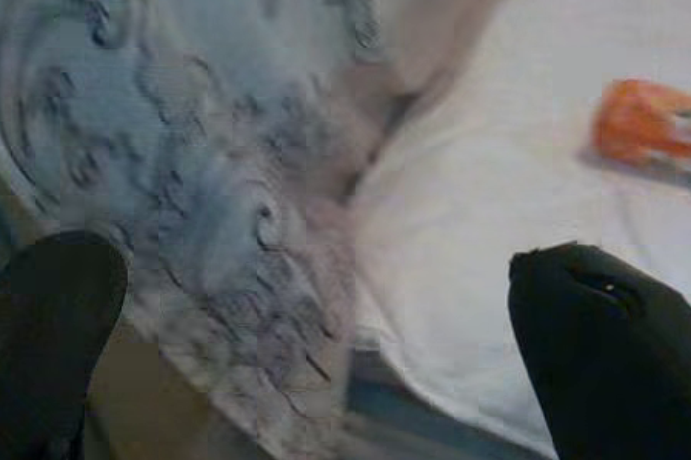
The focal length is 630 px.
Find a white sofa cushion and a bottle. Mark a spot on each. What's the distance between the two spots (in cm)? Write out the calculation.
White sofa cushion: pixel (460, 190), depth: about 46.9 cm
Bottle: pixel (651, 126), depth: about 43.3 cm
Offset in the image plane: about 12.8 cm
Depth offset = 46.9 - 43.3 = 3.6 cm
Distance = sqrt(offset in the image plane^2 + depth offset^2) = sqrt(12.8^2 + 3.6^2) = 13.3 cm
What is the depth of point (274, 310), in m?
0.324
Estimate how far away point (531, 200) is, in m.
0.450
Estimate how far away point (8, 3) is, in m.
0.213
